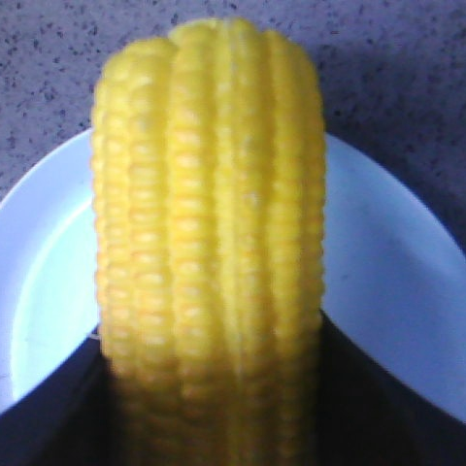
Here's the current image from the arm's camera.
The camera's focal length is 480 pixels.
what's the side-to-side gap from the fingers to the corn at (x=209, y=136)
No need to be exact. About 2 mm left, I think.
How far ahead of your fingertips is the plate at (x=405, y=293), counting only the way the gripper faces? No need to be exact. It's 30 mm.
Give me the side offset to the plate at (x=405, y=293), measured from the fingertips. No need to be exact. 57 mm right to line up with the plate at (x=405, y=293).
